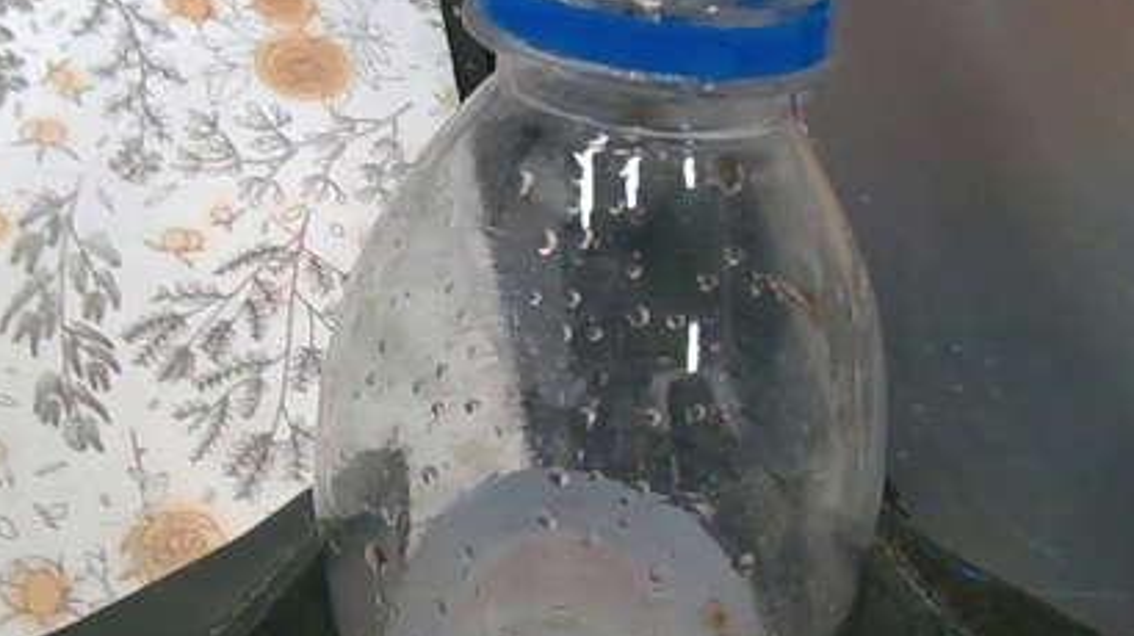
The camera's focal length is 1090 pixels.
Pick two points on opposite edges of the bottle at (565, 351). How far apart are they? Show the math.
Actual size ≈ 5.5 cm
Edge pixels: (330, 351), (880, 351)
Size in the image = 880 - 330 = 550 px
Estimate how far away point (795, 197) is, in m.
0.098
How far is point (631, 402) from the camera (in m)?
0.092
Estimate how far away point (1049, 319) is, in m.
0.501
